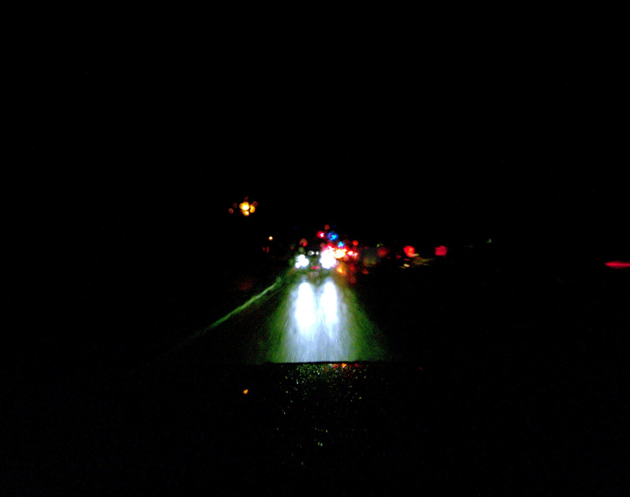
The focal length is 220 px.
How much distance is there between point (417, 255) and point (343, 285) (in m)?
4.92

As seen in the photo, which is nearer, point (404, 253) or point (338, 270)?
point (404, 253)

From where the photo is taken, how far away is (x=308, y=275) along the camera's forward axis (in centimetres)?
1328

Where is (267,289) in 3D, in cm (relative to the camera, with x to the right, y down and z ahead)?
(-198, 154, 894)

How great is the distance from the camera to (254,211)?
70.4 feet

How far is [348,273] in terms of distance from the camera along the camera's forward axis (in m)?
15.1

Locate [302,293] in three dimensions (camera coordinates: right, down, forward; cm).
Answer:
(-52, 165, 852)

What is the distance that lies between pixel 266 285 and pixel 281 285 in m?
1.13

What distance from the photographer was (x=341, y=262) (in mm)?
26560

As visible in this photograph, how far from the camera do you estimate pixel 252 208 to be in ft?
71.7

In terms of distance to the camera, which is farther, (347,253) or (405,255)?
(347,253)

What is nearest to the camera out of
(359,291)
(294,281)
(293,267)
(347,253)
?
(359,291)

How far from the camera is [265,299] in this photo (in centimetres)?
767

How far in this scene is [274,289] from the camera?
952cm

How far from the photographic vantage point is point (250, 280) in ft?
38.7

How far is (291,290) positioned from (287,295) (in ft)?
3.32

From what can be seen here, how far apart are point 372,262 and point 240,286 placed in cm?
1835

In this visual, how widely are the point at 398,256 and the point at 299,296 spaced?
8.60 meters

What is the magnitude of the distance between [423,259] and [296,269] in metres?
10.1

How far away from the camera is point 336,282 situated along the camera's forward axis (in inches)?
440

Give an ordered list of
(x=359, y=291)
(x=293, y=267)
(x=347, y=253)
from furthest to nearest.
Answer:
1. (x=347, y=253)
2. (x=293, y=267)
3. (x=359, y=291)

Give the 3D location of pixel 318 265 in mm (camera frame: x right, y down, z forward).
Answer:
(109, 931, 14106)

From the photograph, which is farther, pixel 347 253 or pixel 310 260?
pixel 347 253
